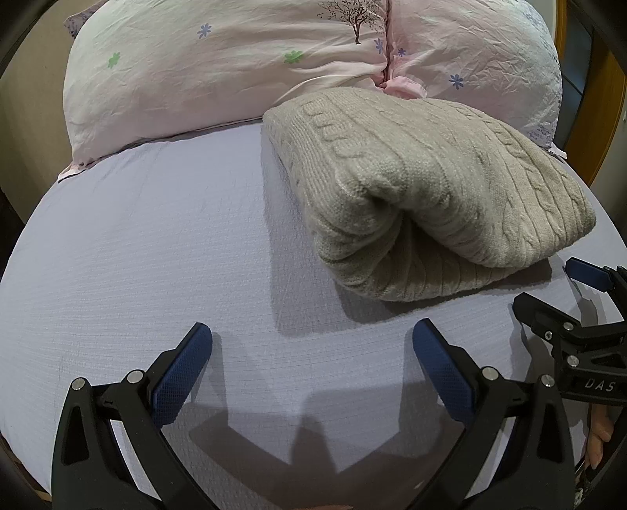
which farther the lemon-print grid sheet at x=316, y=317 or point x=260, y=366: Not in the image
pixel of the lavender bed sheet: x=157, y=255
viewer distance to point x=115, y=244: 0.146 meters
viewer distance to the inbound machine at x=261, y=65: No inbound machine visible
